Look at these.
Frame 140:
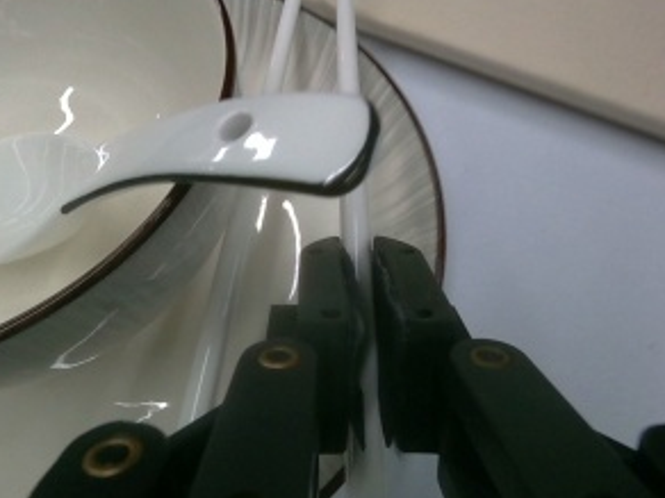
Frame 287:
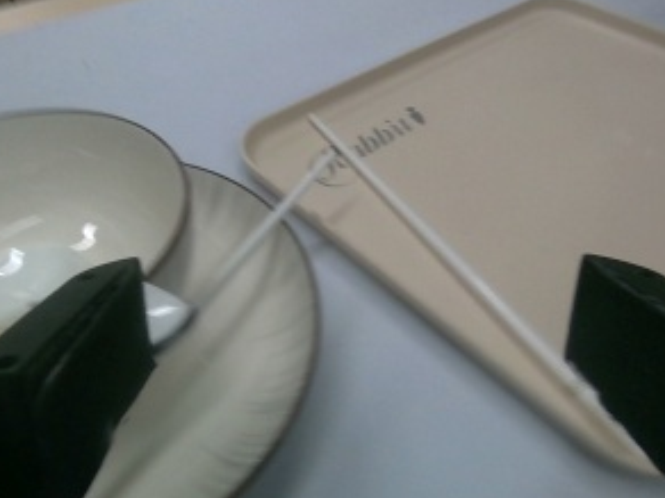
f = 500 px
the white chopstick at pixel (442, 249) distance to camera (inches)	9.9
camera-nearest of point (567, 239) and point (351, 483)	point (351, 483)
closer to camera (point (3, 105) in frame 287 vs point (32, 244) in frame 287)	point (32, 244) in frame 287
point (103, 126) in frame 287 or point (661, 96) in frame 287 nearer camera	point (103, 126) in frame 287
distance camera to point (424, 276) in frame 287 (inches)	9.4
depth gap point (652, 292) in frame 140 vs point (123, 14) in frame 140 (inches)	1.3
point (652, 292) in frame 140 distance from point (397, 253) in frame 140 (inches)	4.1
